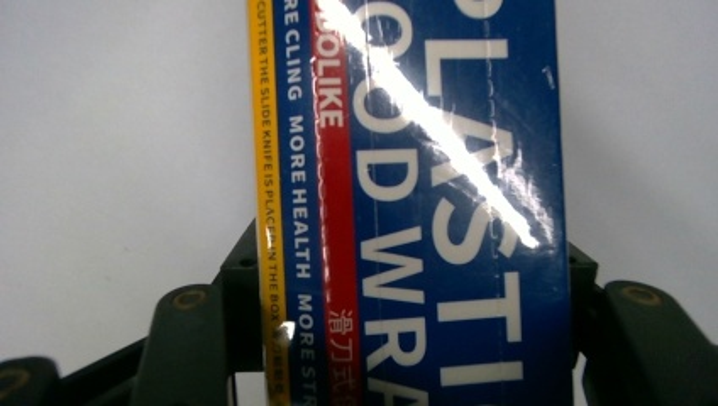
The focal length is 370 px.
Prompt: Point to the box, then give the depth in centimeters.
Response: (441, 170), 6.7 cm

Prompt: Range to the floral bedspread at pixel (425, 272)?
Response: No floral bedspread in view, so I can't say.

Prompt: Relative to the camera, is point (376, 139) farther off than point (97, 58)? True or false?
Response: false

Prompt: what depth is point (654, 257) at
Response: 13.9 cm

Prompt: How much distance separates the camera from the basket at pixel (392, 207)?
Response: I don't see any basket in this image.

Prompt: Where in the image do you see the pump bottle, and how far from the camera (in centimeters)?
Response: I don't see a pump bottle.

